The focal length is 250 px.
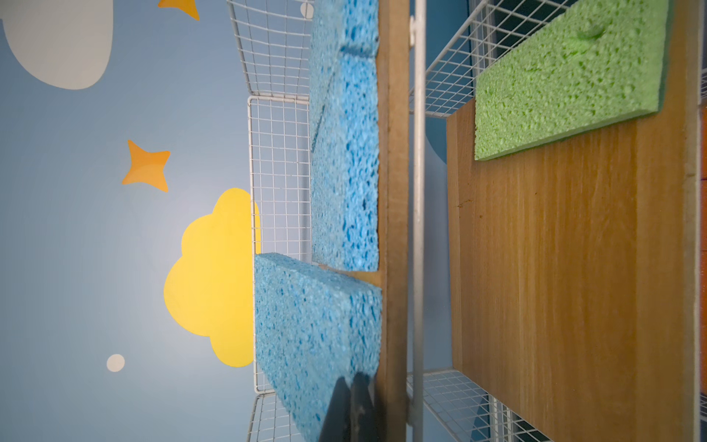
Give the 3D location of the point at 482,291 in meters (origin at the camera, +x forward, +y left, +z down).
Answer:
(0.258, -0.140, 0.045)

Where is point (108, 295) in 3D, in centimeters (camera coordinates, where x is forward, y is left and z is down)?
(33.3, 32.3, 6.1)

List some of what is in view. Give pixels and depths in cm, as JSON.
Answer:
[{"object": "light blue sponge", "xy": [317, 337], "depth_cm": 10.4}]

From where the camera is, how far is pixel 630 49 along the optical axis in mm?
130

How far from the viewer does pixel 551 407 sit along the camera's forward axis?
192 mm

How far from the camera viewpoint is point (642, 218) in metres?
0.143

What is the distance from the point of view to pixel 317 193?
159 millimetres

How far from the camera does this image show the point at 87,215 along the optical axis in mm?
330

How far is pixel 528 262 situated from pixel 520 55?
0.150 meters

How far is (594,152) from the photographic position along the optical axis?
0.163m

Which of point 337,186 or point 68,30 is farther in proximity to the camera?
point 68,30

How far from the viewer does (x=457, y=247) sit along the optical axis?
29.3cm

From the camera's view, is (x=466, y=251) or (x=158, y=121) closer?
(x=466, y=251)

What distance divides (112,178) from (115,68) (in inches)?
5.62

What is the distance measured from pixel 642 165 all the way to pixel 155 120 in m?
0.505

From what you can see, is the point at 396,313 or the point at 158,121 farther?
the point at 158,121

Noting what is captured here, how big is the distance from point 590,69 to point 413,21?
0.134 m

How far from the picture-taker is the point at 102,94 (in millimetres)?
338
